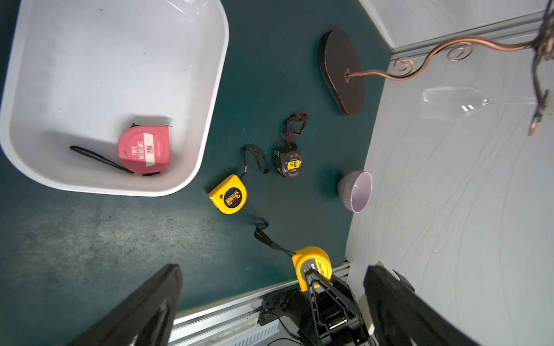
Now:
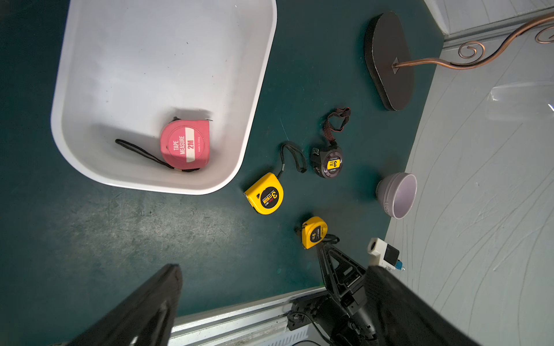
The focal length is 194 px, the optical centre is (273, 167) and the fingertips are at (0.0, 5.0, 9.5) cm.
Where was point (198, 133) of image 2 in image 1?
[157, 139]
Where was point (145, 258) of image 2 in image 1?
[105, 263]
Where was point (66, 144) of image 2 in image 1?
[15, 150]
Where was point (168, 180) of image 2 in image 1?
[127, 184]
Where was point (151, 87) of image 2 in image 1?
[108, 95]
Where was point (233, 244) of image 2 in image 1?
[199, 245]
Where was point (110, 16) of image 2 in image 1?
[61, 27]
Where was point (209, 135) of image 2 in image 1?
[169, 140]
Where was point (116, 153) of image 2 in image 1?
[71, 159]
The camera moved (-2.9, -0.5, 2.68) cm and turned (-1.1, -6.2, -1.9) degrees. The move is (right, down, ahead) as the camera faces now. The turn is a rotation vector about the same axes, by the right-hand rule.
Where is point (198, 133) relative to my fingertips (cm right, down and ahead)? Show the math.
In image 1: (157, 139)
Lens distortion: small
Without the rotation = (157, 139) rotated by (1.1, 6.2, 1.9) degrees = (185, 134)
Shift in x = 185 - 198 = -13 px
Pixels from centre = 185 - 273 = -88 px
Depth = (focal length · move right - pixels from centre · move ahead) / shift = (194 · (-2.9) - (-88) · 2.68) / (-13) = (-562.6 - (-235.84)) / (-13) = -326.76 / (-13) = 25.1 cm
Right of the camera ≈ -9.7 cm
Down from the camera ≈ -4.1 cm
From the fingertips = (right, down, depth) - fingertips = (-9.7, -4.1, 25.1) - (0.0, 5.0, 9.5) = (-9.7, -9.1, 15.6) cm
Would closing now pinch that exact spot? no
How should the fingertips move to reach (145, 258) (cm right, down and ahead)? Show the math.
In image 1: (105, 263)
Lens distortion: small
Without the rotation = (105, 263) rotated by (1.1, 6.2, 1.9) degrees = (137, 246)
Shift in y = 246 - 258 = -12 px
Pixels from centre = 246 - 167 = 79 px
Depth = (focal length · move down - pixels from centre · move ahead) / shift = (194 · (-0.5) - 79 · 2.68) / (-12) = (-97 - 211.72) / (-12) = -308.72 / (-12) = 25.7 cm
Right of the camera ≈ -17.0 cm
Down from the camera ≈ 11.3 cm
From the fingertips = (right, down, depth) - fingertips = (-17.0, 11.3, 25.7) - (0.0, 5.0, 9.5) = (-17.0, 6.3, 16.2) cm
Would closing now pinch that exact spot? no
